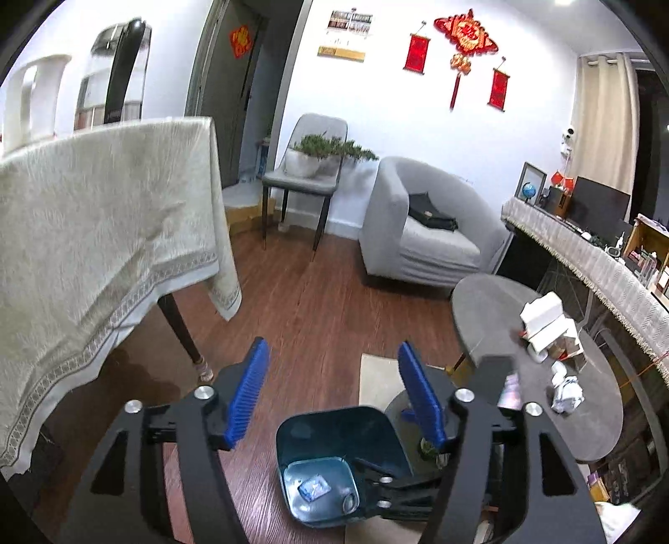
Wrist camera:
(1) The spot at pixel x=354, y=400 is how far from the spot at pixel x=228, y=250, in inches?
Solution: 23.7 inches or so.
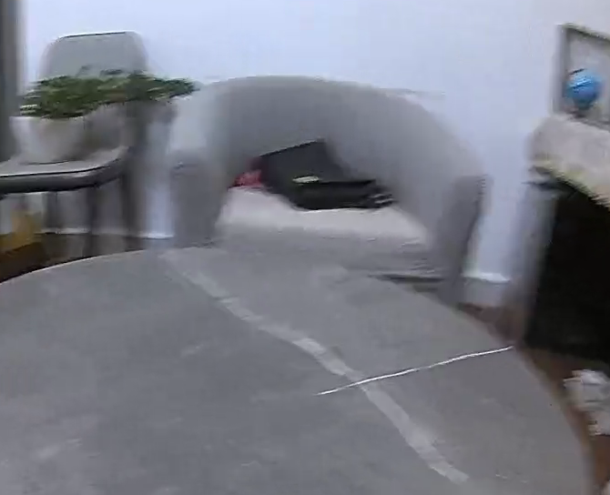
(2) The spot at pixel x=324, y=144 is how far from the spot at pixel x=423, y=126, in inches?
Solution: 12.8 inches or so.
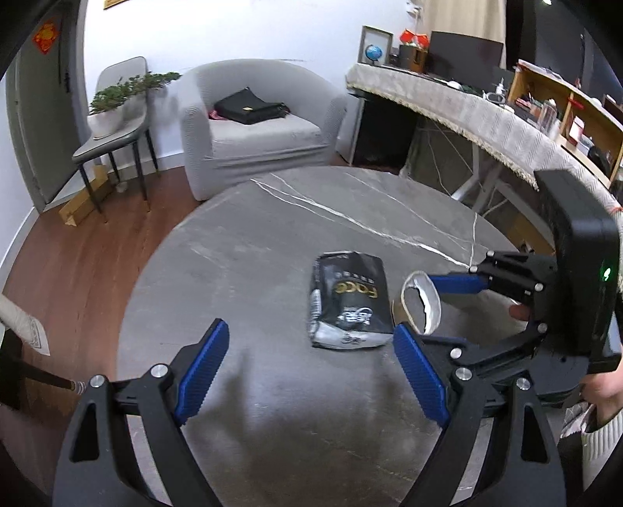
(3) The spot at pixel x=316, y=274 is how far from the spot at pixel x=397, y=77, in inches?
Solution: 49.8 inches or so.
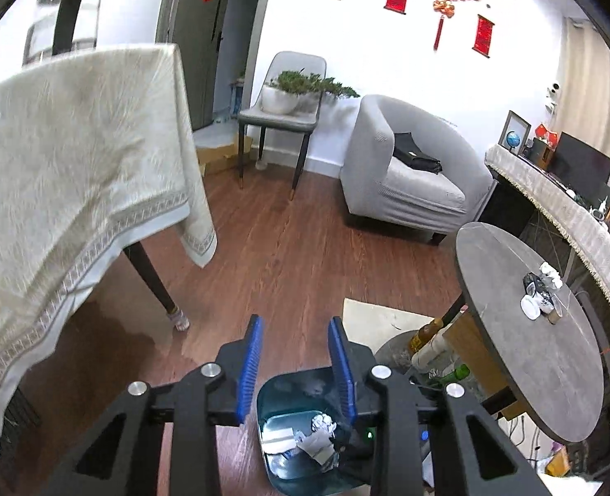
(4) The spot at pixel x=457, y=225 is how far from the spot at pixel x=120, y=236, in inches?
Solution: 55.5 inches or so.
